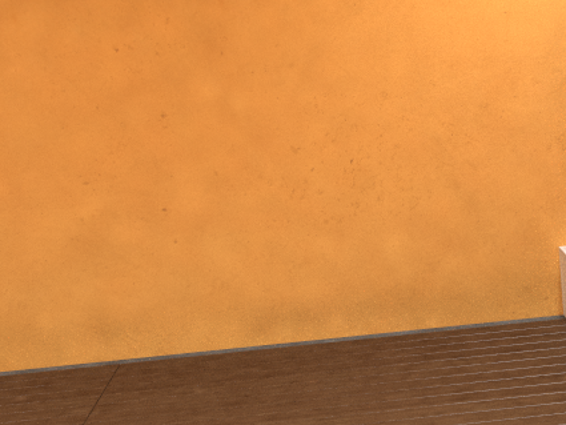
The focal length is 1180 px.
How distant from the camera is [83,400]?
6.20 metres

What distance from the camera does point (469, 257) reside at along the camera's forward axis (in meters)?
6.71

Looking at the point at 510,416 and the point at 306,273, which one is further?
the point at 306,273

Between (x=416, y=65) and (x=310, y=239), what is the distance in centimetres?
114

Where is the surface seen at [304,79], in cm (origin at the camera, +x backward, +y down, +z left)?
(-659, -74, -12)

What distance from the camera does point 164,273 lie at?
680cm

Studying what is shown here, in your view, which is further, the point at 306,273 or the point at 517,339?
the point at 306,273

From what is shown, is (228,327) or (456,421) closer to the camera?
(456,421)

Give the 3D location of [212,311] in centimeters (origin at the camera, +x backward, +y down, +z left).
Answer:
(-683, 55, 39)

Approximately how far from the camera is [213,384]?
620 centimetres

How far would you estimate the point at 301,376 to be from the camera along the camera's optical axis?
615 centimetres

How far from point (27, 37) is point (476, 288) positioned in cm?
285

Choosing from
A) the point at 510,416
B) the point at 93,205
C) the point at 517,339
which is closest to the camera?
the point at 510,416

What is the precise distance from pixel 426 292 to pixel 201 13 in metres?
2.01

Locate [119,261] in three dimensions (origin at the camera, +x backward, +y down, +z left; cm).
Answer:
(-680, 27, 90)

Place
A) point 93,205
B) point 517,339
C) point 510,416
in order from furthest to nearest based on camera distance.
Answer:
point 93,205
point 517,339
point 510,416

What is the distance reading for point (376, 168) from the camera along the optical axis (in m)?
6.65

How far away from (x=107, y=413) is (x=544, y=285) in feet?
8.22

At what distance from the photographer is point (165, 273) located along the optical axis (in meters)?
6.81

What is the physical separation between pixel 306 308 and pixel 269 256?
1.20ft

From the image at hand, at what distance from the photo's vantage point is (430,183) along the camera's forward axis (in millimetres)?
6653

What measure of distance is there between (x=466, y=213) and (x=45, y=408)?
8.02 feet

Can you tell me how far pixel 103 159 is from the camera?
671 cm
